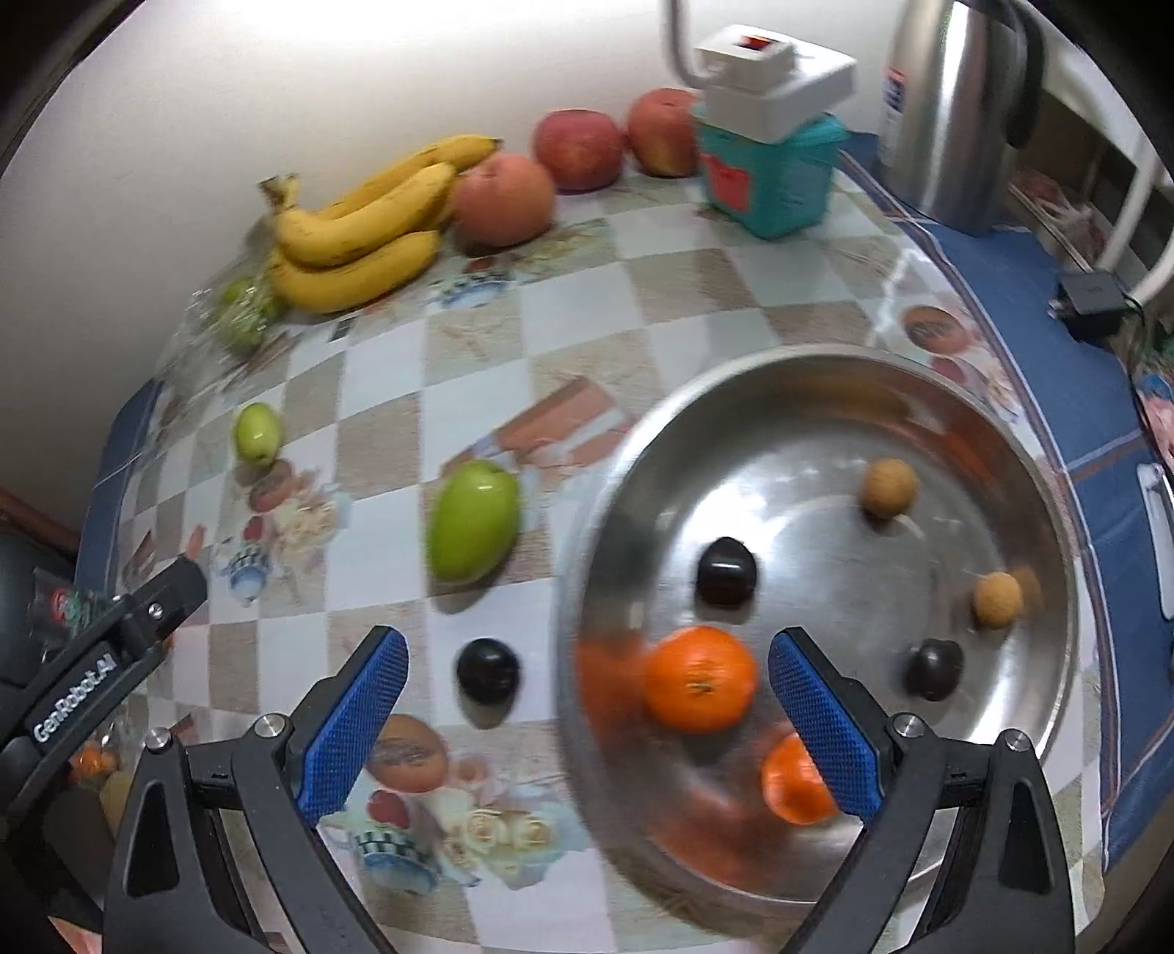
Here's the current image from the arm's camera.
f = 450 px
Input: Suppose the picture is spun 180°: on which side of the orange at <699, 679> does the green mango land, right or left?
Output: right
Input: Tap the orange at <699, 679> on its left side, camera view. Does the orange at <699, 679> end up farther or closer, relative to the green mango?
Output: farther
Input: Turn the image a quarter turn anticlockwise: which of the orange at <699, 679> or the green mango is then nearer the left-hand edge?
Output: the green mango
